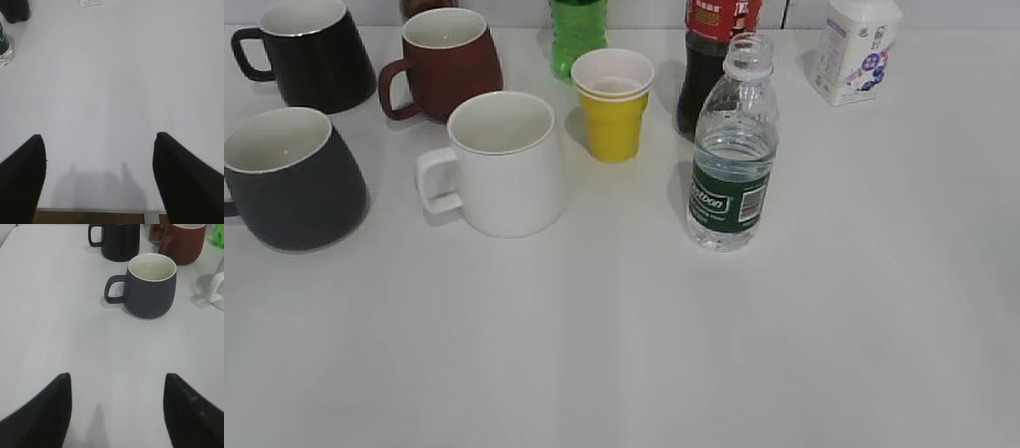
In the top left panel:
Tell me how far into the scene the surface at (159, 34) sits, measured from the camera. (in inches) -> 16.7 in
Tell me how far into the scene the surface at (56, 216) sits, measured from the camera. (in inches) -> 10.5 in
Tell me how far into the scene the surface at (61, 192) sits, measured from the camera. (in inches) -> 10.6 in
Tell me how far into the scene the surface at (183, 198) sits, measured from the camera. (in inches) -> 3.5 in
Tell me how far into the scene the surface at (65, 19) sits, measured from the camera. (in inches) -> 17.8 in
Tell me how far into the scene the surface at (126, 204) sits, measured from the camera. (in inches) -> 10.3 in
